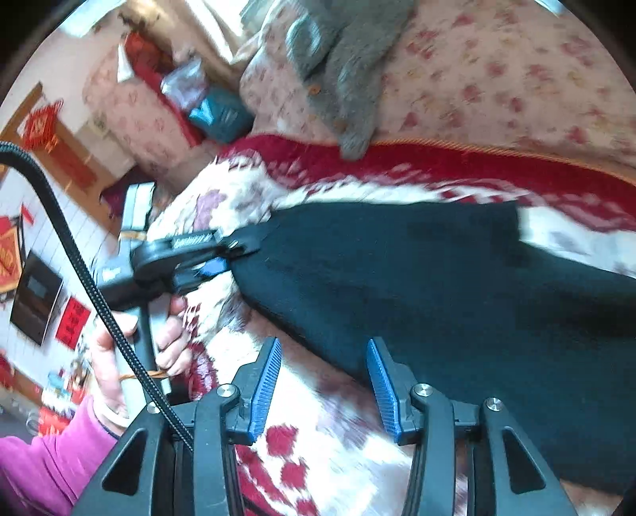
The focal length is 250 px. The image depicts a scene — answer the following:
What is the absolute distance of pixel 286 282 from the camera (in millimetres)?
200

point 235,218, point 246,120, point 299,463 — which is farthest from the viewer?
point 246,120

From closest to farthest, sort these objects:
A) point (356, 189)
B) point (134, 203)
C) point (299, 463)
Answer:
point (299, 463) → point (134, 203) → point (356, 189)

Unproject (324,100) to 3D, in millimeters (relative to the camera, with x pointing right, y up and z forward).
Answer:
(10, 349, 386)

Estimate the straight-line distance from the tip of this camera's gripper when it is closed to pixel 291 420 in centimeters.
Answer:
6.9

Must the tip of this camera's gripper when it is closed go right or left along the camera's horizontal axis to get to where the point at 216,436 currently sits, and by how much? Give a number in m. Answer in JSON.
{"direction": "left", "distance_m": 0.029}

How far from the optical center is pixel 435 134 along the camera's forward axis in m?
0.284

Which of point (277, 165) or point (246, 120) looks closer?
point (277, 165)

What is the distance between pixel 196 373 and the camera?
9.36 inches

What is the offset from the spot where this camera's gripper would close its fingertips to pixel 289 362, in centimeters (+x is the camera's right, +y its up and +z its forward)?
(-2.5, -2.8, 5.4)

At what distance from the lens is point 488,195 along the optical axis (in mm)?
188

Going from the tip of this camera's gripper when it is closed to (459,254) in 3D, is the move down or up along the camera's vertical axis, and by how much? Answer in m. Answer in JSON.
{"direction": "up", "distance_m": 0.053}

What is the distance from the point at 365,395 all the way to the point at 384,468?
0.159 feet

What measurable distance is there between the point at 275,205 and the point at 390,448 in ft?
1.453

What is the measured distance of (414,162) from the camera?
11.79 inches

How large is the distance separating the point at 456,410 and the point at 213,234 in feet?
0.657

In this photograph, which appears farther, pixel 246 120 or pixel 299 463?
pixel 246 120

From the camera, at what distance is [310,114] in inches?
17.86

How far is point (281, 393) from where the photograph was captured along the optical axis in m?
0.169

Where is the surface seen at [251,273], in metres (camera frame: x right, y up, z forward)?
(-0.064, 0.006, 0.226)

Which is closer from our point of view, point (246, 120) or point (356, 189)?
point (356, 189)

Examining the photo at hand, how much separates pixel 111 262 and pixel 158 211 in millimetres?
1269

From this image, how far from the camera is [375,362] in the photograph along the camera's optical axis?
9.9cm

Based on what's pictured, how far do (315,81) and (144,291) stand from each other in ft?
1.592

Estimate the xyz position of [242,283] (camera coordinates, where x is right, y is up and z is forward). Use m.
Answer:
(-0.072, -0.005, 0.223)

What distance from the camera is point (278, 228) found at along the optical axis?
270 millimetres

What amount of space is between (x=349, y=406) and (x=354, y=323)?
5.3cm
